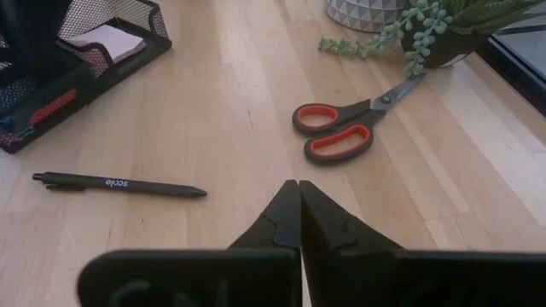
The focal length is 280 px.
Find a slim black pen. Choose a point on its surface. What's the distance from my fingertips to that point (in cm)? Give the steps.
Where the fingertips would meet: pixel (298, 200), depth ≈ 10.9 cm
Slim black pen: pixel (119, 184), depth ≈ 22.5 cm
Forward = object depth − fingertip depth = 22.5 − 10.9 = 11.6 cm
Right of the fingertips ≈ -13.6 cm
Down from the fingertips ≈ 0.8 cm
Straight-line distance = √(forward² + right² + down²) = √(11.6² + (-13.6)² + 0.8²) = 17.9 cm
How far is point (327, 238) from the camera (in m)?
0.066
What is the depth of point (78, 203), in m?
0.224
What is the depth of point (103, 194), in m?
0.229
